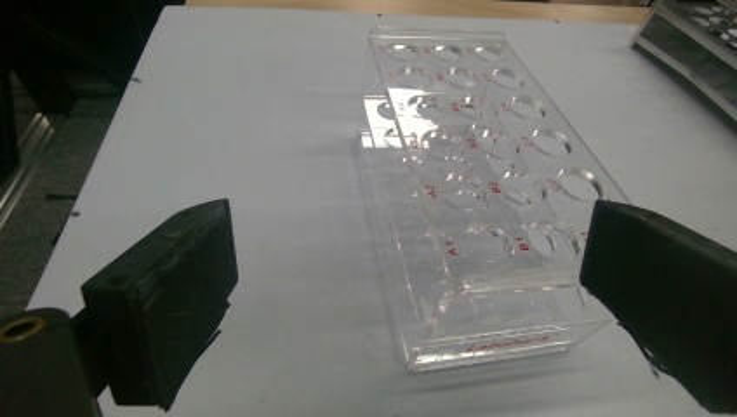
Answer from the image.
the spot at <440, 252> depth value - 11.6cm
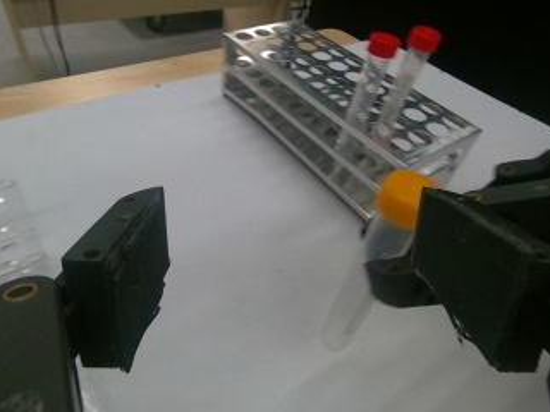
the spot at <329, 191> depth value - 34.3cm
